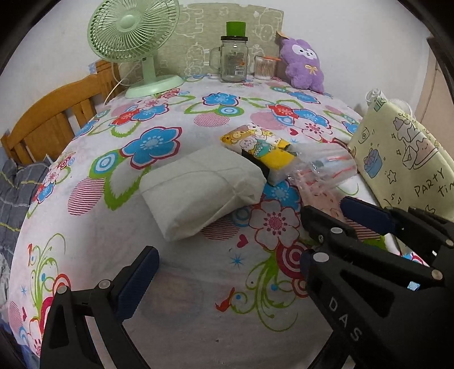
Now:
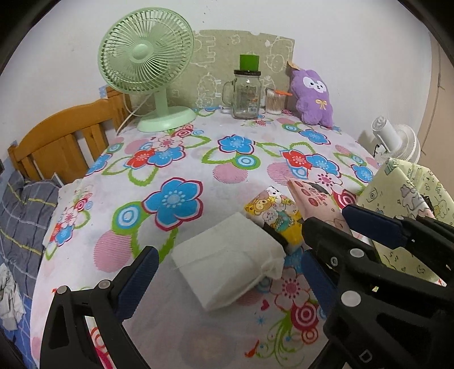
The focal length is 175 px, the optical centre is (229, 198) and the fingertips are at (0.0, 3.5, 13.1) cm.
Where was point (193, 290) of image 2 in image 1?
[154, 216]
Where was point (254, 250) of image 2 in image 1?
[227, 169]
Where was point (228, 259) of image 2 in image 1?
[195, 178]
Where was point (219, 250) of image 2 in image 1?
[187, 172]
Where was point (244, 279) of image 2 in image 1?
[214, 201]
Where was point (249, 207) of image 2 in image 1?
[225, 137]
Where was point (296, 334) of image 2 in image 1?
[284, 282]
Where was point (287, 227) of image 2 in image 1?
[267, 152]
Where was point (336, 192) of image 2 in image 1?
[325, 139]
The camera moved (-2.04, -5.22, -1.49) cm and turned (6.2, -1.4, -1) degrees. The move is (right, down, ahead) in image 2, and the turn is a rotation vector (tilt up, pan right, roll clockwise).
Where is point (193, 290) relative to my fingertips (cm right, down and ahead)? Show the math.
In image 1: (154, 216)
Lens distortion: too large to triangulate
Depth ≈ 13.1 cm
Right of the camera ≈ -3.0 cm
Down from the camera ≈ 7.7 cm
From the fingertips = (right, down, depth) - fingertips = (-3.0, 7.7, 13.1) - (0.0, 3.5, 13.1) = (-3.0, 4.2, 0.0) cm
Between the fingers? no
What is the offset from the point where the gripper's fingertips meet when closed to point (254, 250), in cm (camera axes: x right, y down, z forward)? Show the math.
In image 1: (227, 169)
Lens distortion: small
Without the rotation = (227, 169) rotated by (-6.2, 1.4, 1) degrees = (232, 188)
Shift in y = 188 - 250 = -62 px
Pixels from centre = 188 - 198 = -10 px
Depth = (focal length * move down - pixels from centre * move ahead) / shift = (175 * (-5.22) - (-10) * (-1.49)) / (-62) = (-913.5 - 14.9) / (-62) = -928.4 / (-62) = 15.0 cm
Right of the camera ≈ 2.3 cm
Down from the camera ≈ 4.6 cm
From the fingertips = (right, down, depth) - fingertips = (2.3, 4.6, 15.0) - (0.0, 3.5, 13.1) = (2.3, 1.1, 1.9) cm
Between the fingers? no
